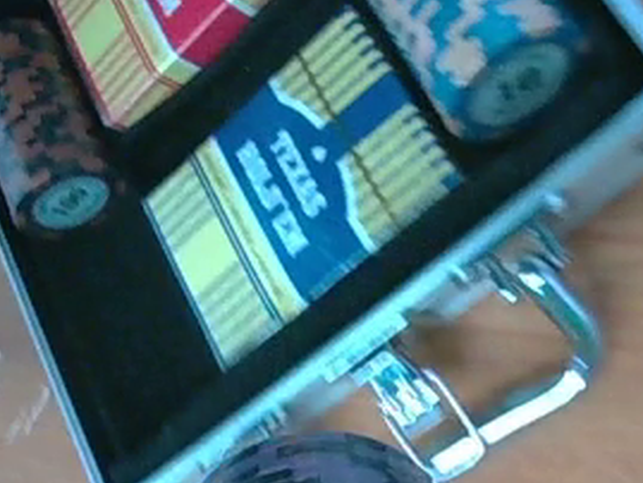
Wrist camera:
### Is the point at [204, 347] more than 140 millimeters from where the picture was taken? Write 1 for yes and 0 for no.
1

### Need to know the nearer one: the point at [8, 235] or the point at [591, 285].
point at [591, 285]

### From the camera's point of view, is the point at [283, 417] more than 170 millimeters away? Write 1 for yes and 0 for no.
1

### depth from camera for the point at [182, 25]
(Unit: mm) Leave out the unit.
316

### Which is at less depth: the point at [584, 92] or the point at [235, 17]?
point at [584, 92]

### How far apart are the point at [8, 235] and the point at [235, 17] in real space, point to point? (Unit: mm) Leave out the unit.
112

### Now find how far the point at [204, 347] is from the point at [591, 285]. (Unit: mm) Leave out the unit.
116

